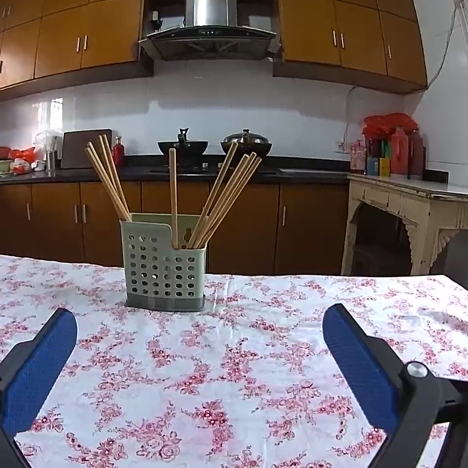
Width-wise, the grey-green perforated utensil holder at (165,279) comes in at 13 centimetres.
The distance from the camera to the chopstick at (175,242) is 42 centimetres.
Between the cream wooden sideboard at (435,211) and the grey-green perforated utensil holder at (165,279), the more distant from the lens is the cream wooden sideboard.
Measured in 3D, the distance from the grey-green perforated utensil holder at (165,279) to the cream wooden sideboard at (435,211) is 85 centimetres.
